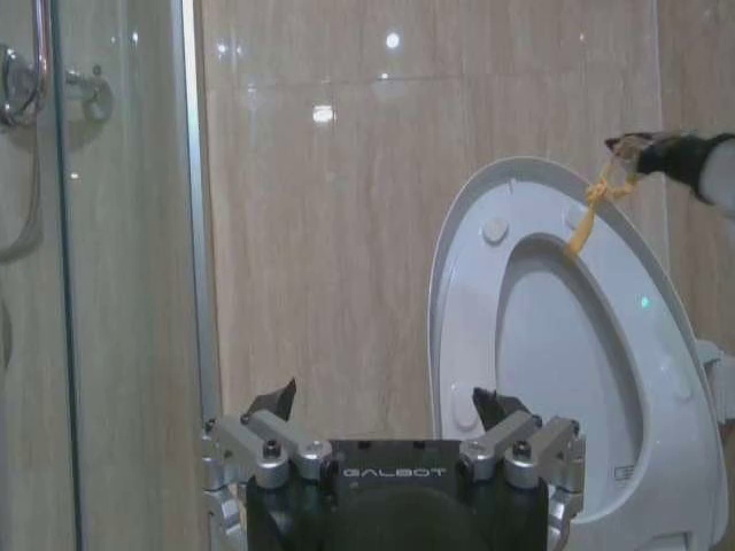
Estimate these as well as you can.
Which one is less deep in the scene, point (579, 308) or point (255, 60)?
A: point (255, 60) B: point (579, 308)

B

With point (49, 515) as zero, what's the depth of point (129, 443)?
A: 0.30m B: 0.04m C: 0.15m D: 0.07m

C

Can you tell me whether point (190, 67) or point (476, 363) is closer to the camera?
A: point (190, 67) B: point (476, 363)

B

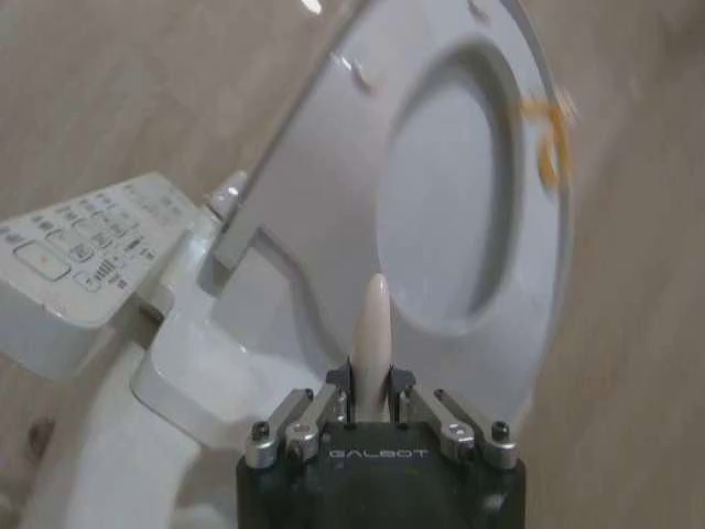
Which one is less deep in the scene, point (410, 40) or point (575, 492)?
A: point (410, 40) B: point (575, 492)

A

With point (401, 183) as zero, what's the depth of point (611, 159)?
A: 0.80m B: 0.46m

B

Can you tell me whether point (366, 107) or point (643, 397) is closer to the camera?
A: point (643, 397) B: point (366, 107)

B

